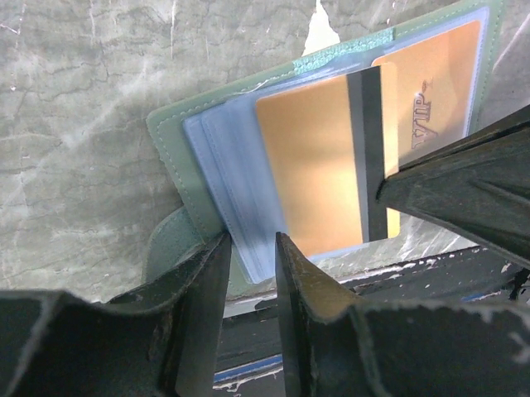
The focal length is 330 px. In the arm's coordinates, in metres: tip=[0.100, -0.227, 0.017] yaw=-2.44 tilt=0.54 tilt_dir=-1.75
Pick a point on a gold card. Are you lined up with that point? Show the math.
Gold card: at (435, 68)
Going straight down, the gripper lands at: (263, 236)
Offset right in the image ≈ 0.080 m
Offset up in the image ≈ 0.070 m
Image right, in the arm's axes = (cos(yaw), sin(yaw)) = (cos(-2.44), sin(-2.44)) = (-0.764, -0.645)
Image up, in the arm's axes = (-sin(yaw), cos(yaw)) = (0.645, -0.764)
Move = offset right × image right + offset up × image up = 0.080 × (-0.764, -0.645) + 0.070 × (0.645, -0.764) = (-0.016, -0.105) m
New position = tip + move = (0.100, -0.227) + (-0.016, -0.105) = (0.084, -0.332) m
Length of the move = √((-0.016)² + (-0.105)²) = 0.106 m
Lined up (within 0.02 m)? 0.106 ≥ 0.02, so no
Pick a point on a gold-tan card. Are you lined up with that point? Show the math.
Gold-tan card: at (330, 130)
Going straight down, the gripper lands at: (263, 236)
Offset right in the image ≈ 0.027 m
Offset up in the image ≈ 0.051 m
Image right, in the arm's axes = (cos(yaw), sin(yaw)) = (cos(-2.44), sin(-2.44)) = (-0.764, -0.645)
Image up, in the arm's axes = (-sin(yaw), cos(yaw)) = (0.645, -0.764)
Move = offset right × image right + offset up × image up = 0.027 × (-0.764, -0.645) + 0.051 × (0.645, -0.764) = (0.012, -0.056) m
New position = tip + move = (0.100, -0.227) + (0.012, -0.056) = (0.112, -0.283) m
Length of the move = √(0.012² + (-0.056)²) = 0.057 m
Lined up (within 0.02 m)? 0.057 ≥ 0.02, so no
